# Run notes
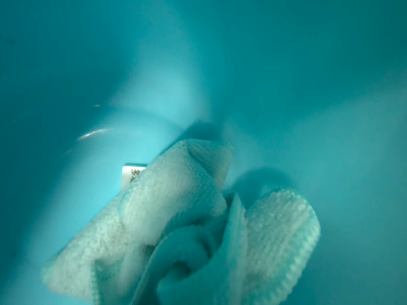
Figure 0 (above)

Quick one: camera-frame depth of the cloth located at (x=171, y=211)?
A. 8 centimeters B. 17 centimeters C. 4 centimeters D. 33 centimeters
A
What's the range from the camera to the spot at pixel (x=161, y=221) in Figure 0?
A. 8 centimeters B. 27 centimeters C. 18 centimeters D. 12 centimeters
A
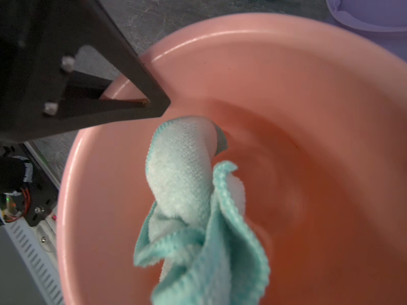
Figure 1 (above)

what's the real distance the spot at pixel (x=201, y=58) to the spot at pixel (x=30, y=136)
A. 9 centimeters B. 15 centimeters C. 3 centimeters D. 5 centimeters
A
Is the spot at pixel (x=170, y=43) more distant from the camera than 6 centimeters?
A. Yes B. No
A
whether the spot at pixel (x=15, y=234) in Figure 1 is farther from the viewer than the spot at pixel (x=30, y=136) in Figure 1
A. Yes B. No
A
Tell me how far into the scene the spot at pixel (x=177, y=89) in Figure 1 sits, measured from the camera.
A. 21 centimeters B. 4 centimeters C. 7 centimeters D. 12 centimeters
D
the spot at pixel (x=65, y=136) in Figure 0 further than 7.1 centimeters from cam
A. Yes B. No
A
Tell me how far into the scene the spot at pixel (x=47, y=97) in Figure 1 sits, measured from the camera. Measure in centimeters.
6 centimeters.
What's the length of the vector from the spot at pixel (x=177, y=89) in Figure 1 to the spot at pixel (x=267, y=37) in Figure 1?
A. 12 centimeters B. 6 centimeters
B
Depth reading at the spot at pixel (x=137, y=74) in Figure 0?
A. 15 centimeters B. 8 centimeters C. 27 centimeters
B
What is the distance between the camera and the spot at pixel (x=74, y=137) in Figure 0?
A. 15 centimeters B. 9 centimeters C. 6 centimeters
B
